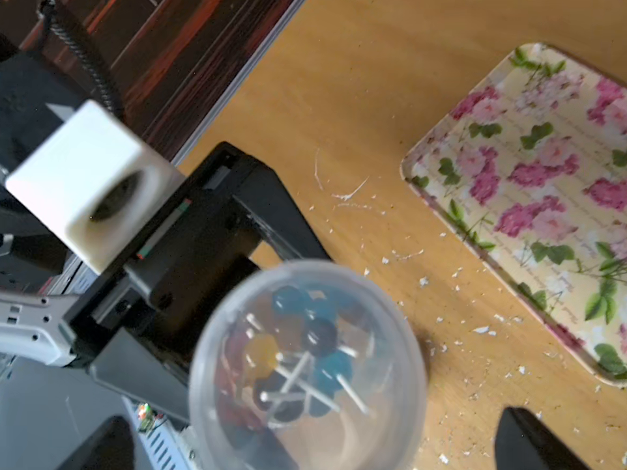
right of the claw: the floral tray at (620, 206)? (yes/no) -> yes
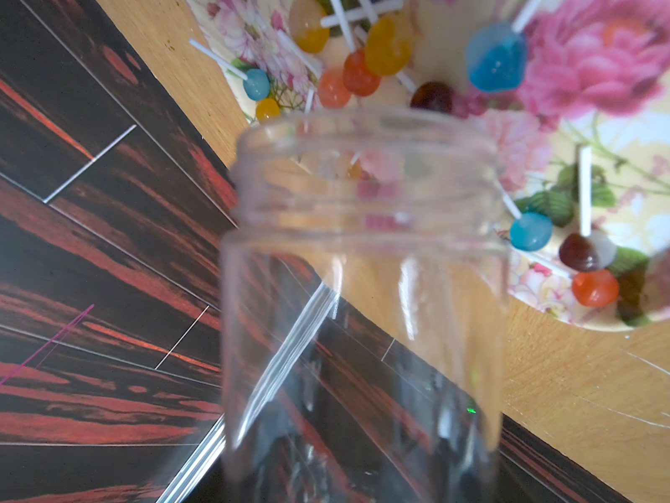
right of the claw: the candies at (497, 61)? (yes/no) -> yes
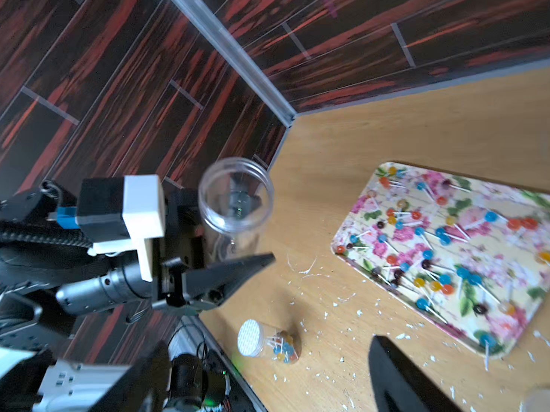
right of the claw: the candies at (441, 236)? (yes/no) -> yes
